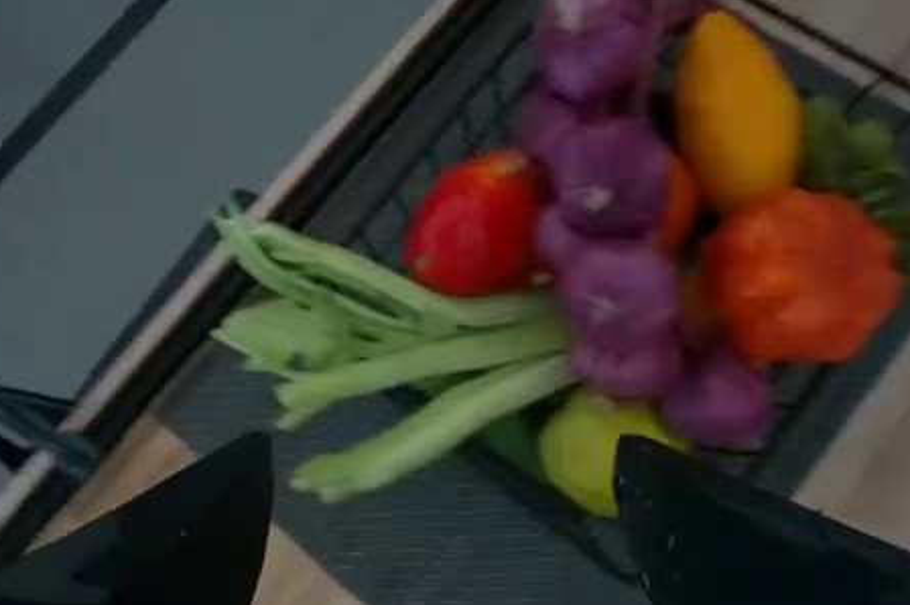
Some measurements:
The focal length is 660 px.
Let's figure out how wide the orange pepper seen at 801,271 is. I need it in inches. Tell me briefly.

The orange pepper seen at 801,271 has a width of 3.0 in.

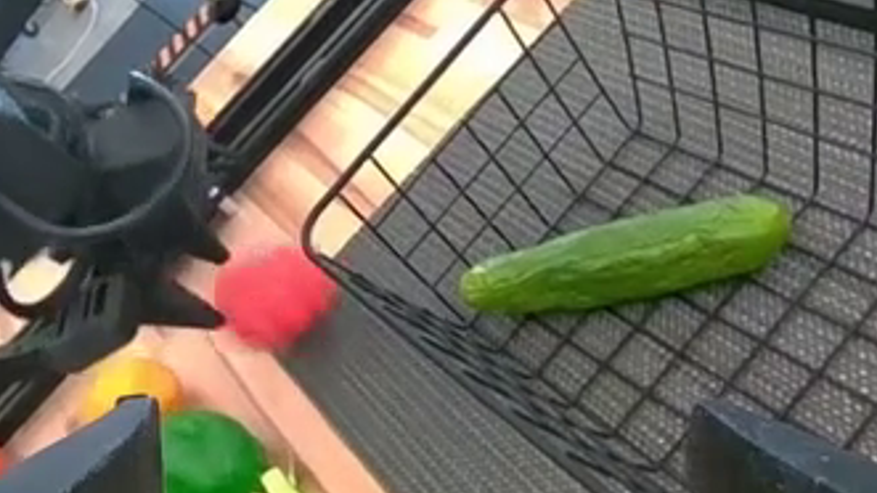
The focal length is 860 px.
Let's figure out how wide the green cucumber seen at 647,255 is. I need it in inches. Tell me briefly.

The green cucumber seen at 647,255 has a width of 1.7 in.

